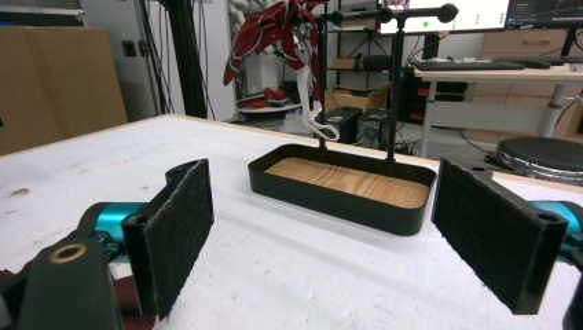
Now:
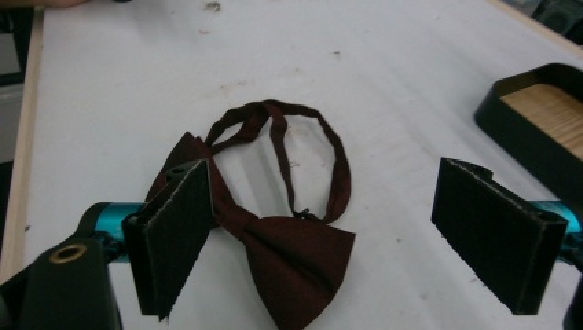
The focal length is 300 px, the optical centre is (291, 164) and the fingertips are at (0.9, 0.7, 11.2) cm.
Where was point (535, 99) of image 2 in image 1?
[283, 166]
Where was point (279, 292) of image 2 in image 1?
out of view
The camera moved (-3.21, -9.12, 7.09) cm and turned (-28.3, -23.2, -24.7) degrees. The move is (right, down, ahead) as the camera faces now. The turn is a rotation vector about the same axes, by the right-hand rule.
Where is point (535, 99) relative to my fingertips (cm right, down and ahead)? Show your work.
In image 1: (283, 166)
Lens distortion: small
Without the rotation = (283, 166) rotated by (28.3, 23.2, 24.7) degrees = (454, 28)
Shift in x = 454 - 535 = -81 px
Pixels from centre = 454 - 291 = 163 px
Depth = (focal length * move right - pixels from centre * move ahead) / shift = (300 * (-3.21) - 163 * 7.09) / (-81) = (-963 - 1155.67) / (-81) = -2118.67 / (-81) = 26.2 cm
Right of the camera ~ 21.6 cm
Down from the camera ~ -5.7 cm
From the fingertips = (right, down, depth) - fingertips = (21.6, -5.7, 26.2) - (0.9, 0.7, 11.2) = (20.7, -6.4, 15.0) cm
Between the fingers? no
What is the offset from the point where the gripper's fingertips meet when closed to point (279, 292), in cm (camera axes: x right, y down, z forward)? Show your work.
In image 1: out of view, so can't triangulate
Depth ~ 14.3 cm
Right of the camera = (x - centre x) * depth / focal length = (279 - 291) * 14.3 / 300 = -0.6 cm
Down from the camera = (y - centre y) * depth / focal length = (292 - 164) * 14.3 / 300 = 6.1 cm
From the fingertips = (right, down, depth) - fingertips = (-0.6, 6.1, 14.3) - (0.9, 0.7, 11.2) = (-1.5, 5.4, 3.1) cm
Between the fingers? no
